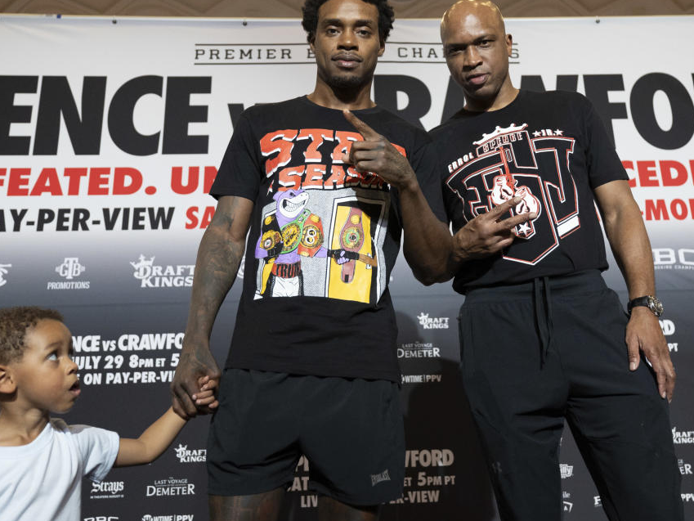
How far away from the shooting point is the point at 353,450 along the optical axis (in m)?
1.26

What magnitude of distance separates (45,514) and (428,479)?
1.54 meters

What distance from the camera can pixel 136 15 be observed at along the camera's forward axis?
141 inches

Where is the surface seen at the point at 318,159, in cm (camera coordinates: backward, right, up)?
(-147, -7, 23)

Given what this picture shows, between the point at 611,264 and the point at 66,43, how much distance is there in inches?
105

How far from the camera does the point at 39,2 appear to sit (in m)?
3.44

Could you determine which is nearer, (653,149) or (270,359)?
(270,359)

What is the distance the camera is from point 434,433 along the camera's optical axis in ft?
8.13

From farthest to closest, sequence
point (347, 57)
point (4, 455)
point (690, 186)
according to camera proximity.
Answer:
point (690, 186), point (347, 57), point (4, 455)

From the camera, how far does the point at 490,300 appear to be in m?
1.55

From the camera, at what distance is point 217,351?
258 centimetres

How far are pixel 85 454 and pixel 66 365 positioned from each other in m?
0.20

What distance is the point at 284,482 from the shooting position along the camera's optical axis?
1295mm

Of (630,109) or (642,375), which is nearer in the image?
(642,375)

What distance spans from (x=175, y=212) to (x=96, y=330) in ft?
1.94

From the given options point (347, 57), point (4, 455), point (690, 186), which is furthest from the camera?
point (690, 186)

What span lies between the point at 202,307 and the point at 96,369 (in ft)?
4.40

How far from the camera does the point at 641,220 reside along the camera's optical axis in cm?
159

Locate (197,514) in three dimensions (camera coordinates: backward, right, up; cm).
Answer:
(-237, -57, -96)

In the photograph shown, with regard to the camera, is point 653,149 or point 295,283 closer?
point 295,283

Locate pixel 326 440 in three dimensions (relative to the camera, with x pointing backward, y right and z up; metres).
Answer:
(-1.25, -0.04, -0.36)

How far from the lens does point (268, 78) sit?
295 centimetres

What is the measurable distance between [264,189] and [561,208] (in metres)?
0.73
